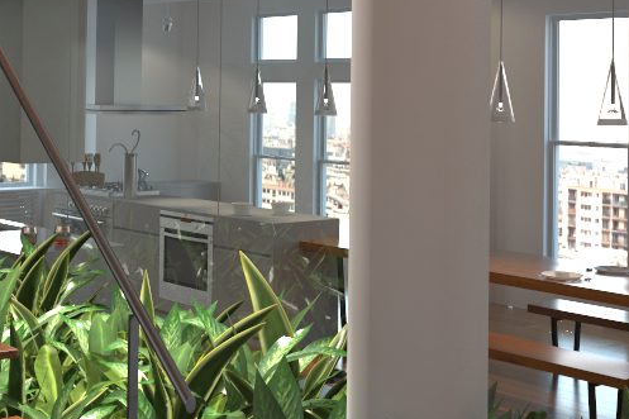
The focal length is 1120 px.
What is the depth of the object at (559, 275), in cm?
607.9
